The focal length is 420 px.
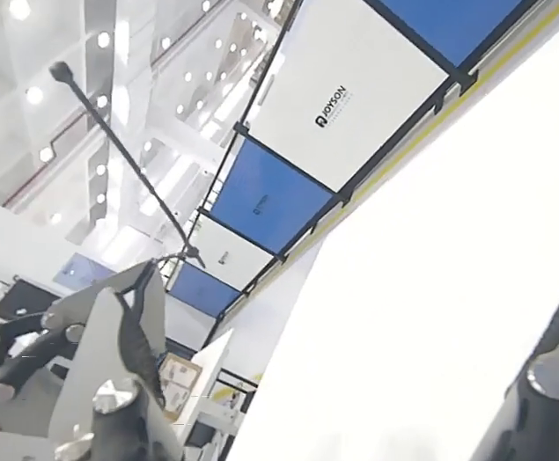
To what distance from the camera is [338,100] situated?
8.668 feet

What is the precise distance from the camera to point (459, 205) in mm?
351

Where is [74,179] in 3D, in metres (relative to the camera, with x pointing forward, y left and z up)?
(6.625, 3.005, 0.727)

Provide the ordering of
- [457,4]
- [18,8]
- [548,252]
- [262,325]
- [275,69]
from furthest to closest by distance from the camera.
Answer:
[18,8], [262,325], [275,69], [457,4], [548,252]

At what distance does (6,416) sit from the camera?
0.580ft

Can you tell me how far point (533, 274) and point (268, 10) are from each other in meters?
7.60

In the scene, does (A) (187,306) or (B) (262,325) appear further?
(A) (187,306)

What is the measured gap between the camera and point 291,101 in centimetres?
280.4

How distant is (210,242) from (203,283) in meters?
0.75

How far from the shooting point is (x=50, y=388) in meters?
0.19

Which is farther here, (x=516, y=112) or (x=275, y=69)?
(x=275, y=69)

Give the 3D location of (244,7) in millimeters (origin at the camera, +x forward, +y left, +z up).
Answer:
(6911, 455, 3519)

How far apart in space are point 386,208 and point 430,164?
0.08 metres

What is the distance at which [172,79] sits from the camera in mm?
6865

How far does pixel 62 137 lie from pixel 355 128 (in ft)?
17.34

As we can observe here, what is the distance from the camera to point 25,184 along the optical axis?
20.481 ft

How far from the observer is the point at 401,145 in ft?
8.66

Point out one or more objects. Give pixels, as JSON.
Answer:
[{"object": "zip tie", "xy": [141, 175]}]
